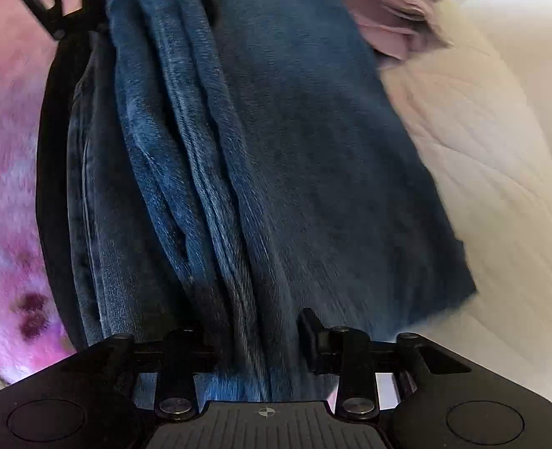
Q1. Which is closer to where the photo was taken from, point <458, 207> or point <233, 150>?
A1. point <233, 150>

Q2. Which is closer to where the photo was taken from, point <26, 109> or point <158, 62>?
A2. point <158, 62>

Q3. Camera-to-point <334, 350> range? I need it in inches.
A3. 3.4

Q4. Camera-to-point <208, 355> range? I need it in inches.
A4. 3.3

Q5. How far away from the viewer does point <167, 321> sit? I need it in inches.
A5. 4.0

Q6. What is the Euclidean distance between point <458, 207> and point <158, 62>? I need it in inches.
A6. 12.4

